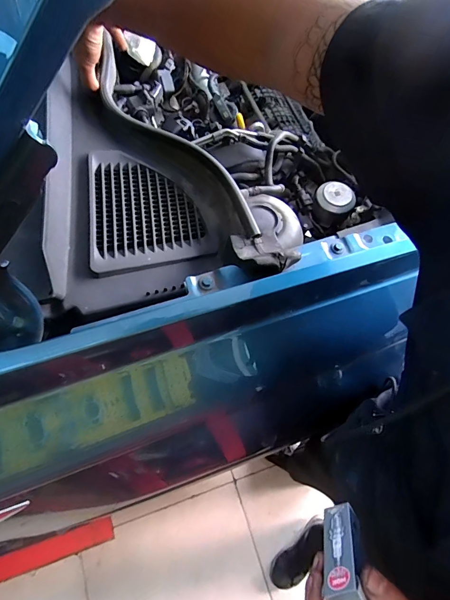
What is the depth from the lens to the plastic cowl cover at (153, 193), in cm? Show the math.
Edges: (51, 83), (180, 290)
Physical size across the view ≈ 34.1 cm
Size in the image = √((180 - 51)² + (290 - 83)²) = 244 px
Focal length ≈ 350 px
Distance = focal length × physical size / size in the image = 350 × 34.1 / 244 = 48.9 cm
